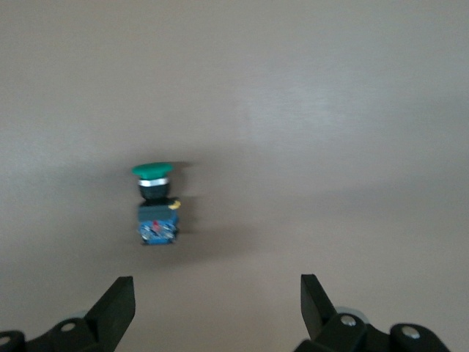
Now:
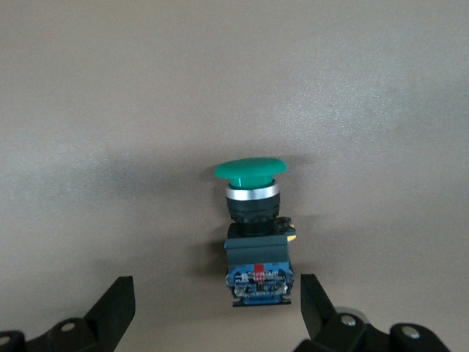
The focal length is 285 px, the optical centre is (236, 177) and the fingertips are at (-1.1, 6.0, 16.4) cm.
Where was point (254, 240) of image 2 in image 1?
[152, 207]
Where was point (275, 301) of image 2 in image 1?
[165, 242]
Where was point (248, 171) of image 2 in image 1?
[150, 170]
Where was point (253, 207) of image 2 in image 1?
[152, 189]
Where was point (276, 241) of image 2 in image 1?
[166, 208]
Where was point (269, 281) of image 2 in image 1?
[161, 230]
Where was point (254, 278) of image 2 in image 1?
[153, 229]
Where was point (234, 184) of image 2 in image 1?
[142, 177]
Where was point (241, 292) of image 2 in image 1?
[145, 236]
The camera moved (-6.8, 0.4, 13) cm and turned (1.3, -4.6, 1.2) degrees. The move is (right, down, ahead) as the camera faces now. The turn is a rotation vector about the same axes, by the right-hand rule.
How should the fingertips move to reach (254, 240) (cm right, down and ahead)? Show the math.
Same point in image 1: (152, 207)
Lens distortion: small
Corrected for the turn = (152, 207) rotated by (-1.3, 4.6, -1.2) degrees = (177, 214)
Disparity in x = 177 - 254 = -77 px
Pixels from centre = 177 - 236 = -59 px
Depth = (focal length × move right - pixels from centre × move ahead) / disparity = (285 × (-6.8) - (-59) × 13) / (-77) = (-1938 - (-767)) / (-77) = -1171 / (-77) = 15.2 cm
Right of the camera = (x - centre x) × depth / focal length = (254 - 236) × 15.2 / 285 = 1.0 cm
Down from the camera = (y - centre y) × depth / focal length = (240 - 177) × 15.2 / 285 = 3.4 cm
Offset = (right, down, depth) - fingertips = (1.0, 3.4, 15.2) - (-1.1, 6.0, 16.4) = (2.1, -2.6, -1.2) cm
If I closed now, would that point be between the fingertips? no
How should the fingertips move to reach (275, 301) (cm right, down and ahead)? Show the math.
Same point in image 1: (165, 242)
Lens distortion: small
Corrected for the turn = (165, 242) rotated by (-1.3, 4.6, -1.2) degrees = (190, 249)
Disparity in x = 190 - 275 = -85 px
Pixels from centre = 190 - 236 = -46 px
Depth = (focal length × move right - pixels from centre × move ahead) / disparity = (285 × (-6.8) - (-46) × 13) / (-85) = (-1938 - (-598)) / (-85) = -1340 / (-85) = 15.8 cm
Right of the camera = (x - centre x) × depth / focal length = (275 - 236) × 15.8 / 285 = 2.2 cm
Down from the camera = (y - centre y) × depth / focal length = (301 - 177) × 15.8 / 285 = 6.9 cm
Offset = (right, down, depth) - fingertips = (2.2, 6.9, 15.8) - (-1.1, 6.0, 16.4) = (3.3, 0.9, -0.6) cm
If I closed now, would that point be between the fingertips? maybe
